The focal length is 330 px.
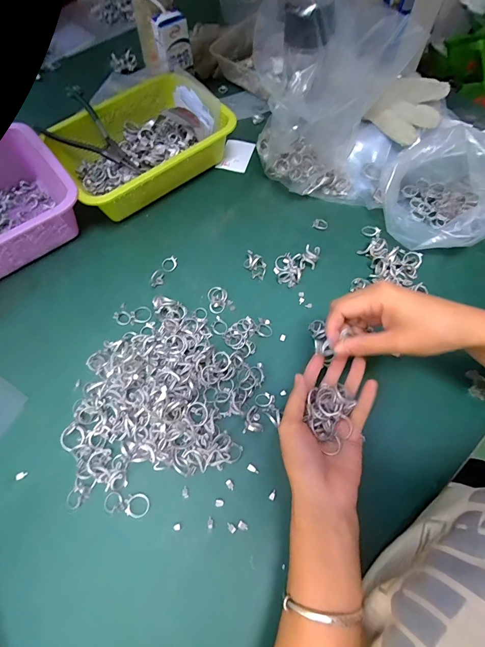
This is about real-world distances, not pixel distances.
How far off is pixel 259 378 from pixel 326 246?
219 mm

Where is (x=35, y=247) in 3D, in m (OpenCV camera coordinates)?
(-0.295, -0.109, 0.468)

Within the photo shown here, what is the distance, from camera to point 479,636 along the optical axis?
0.160m

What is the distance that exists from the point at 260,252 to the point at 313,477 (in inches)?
11.94

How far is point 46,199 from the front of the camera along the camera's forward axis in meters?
0.530

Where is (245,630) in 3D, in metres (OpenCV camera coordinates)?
(0.003, 0.275, 0.293)

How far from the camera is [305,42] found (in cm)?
43.7

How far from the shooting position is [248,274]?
0.460 metres

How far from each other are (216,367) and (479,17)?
1.708m

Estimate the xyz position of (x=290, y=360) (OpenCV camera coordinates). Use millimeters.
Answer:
(58, 46, 402)

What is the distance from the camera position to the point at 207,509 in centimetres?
33.7

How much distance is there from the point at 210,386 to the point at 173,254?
8.16 inches

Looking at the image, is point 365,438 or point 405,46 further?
point 405,46

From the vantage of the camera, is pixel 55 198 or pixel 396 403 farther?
pixel 55 198

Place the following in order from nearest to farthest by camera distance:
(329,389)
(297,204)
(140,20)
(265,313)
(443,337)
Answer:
(443,337) < (329,389) < (265,313) < (297,204) < (140,20)

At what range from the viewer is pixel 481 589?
17.7cm

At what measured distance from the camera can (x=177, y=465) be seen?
13.52 inches

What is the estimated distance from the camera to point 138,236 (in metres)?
0.494

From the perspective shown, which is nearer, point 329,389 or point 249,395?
point 329,389

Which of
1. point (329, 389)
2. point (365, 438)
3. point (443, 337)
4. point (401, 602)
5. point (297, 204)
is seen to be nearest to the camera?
point (401, 602)

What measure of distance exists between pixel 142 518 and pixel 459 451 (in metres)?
0.338

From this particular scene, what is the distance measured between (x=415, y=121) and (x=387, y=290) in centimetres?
42.2

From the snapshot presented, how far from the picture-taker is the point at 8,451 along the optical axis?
36.8 centimetres
